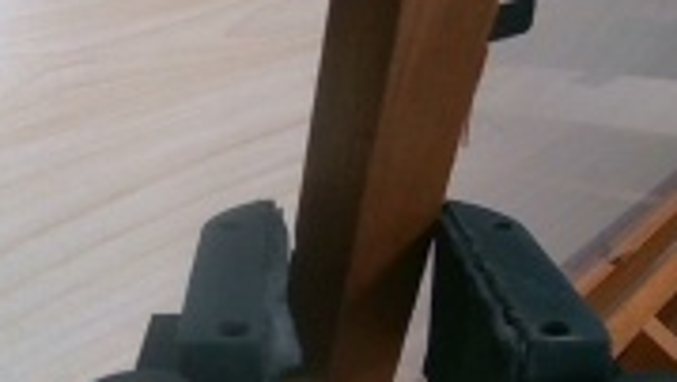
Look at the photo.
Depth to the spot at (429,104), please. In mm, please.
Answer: 83 mm
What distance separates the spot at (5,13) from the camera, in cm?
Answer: 28.1 cm
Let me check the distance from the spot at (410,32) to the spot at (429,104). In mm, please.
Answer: 10 mm
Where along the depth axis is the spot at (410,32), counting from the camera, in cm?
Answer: 7.6 cm
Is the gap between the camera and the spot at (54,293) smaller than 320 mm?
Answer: yes
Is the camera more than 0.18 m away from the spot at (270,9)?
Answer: yes
